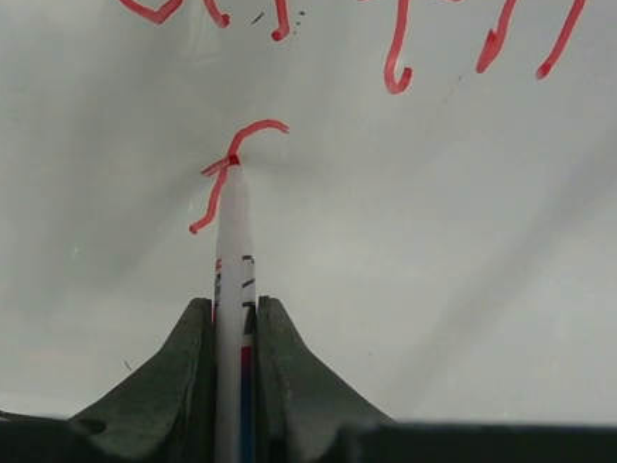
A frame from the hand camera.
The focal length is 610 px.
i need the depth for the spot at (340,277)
I'd estimate 22 cm.
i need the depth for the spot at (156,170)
I'd estimate 19 cm.
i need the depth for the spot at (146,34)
I'd estimate 16 cm.
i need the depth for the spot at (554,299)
I'd estimate 23 cm.
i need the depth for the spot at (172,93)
I'd estimate 17 cm.
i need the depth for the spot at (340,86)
I'd estimate 17 cm.
